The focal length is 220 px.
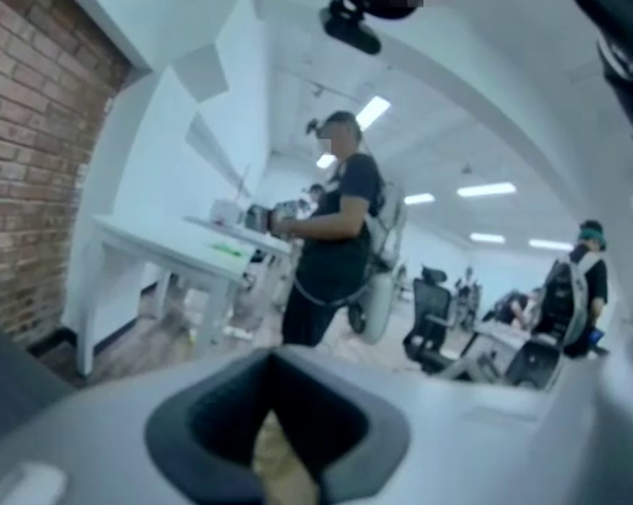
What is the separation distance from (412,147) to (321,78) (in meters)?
1.973

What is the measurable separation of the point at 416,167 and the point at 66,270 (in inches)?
200.88

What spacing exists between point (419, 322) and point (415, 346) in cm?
18.9

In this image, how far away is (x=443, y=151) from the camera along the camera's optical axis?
3.338 m

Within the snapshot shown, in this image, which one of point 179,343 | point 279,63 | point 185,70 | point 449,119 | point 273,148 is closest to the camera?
point 185,70

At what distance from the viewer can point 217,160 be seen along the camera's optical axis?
2.086 m

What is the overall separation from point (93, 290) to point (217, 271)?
51.2cm

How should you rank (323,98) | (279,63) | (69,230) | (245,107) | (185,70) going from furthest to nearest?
(323,98)
(279,63)
(245,107)
(185,70)
(69,230)

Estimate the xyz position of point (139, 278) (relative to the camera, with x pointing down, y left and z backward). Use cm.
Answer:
(16.5, 97.6, -97.8)

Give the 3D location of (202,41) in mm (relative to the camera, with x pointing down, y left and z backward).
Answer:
(-875, 418, -591)

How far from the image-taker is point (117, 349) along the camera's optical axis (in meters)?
0.815

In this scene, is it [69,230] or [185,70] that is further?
[185,70]

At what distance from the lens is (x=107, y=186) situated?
23.68 inches

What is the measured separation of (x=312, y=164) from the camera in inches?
178.47

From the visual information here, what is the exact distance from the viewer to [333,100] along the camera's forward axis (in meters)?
2.934

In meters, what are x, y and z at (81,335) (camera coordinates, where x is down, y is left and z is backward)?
(0.366, 0.915, -0.544)

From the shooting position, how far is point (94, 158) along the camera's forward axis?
1.854 feet

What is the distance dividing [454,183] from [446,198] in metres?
0.431

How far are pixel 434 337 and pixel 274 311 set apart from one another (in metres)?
1.598

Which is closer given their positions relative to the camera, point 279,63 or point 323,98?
point 279,63

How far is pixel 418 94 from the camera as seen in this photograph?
7.585 feet

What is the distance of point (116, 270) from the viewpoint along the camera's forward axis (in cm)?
74.1

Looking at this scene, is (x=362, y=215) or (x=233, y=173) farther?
(x=233, y=173)
